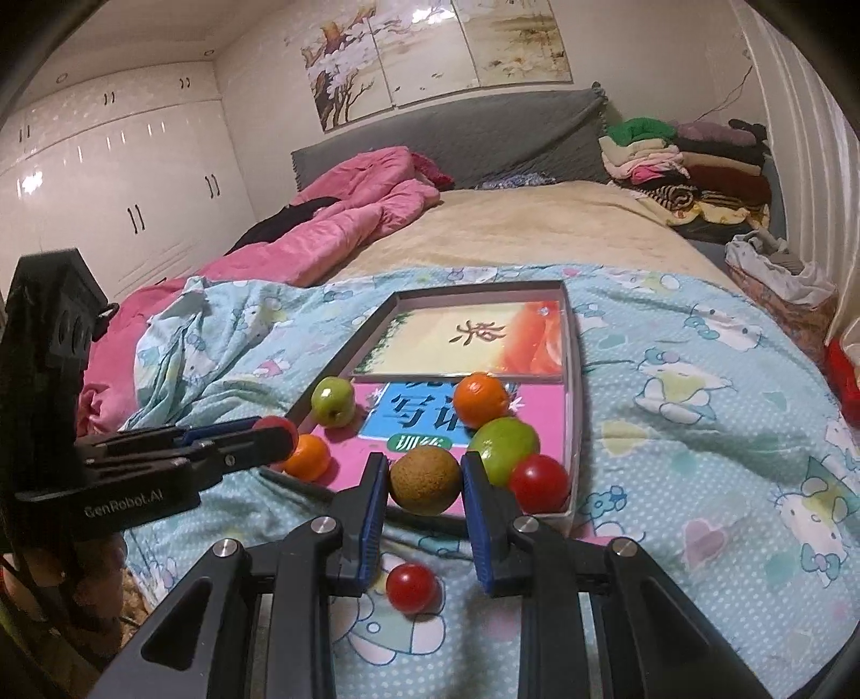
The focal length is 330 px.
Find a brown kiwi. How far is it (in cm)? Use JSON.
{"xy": [424, 481], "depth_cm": 10.4}
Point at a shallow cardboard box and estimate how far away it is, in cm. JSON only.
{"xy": [572, 344], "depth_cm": 26.0}
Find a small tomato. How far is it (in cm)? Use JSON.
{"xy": [412, 587], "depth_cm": 14.8}
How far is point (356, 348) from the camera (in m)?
0.35
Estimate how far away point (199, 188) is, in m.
1.79
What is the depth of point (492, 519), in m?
0.08
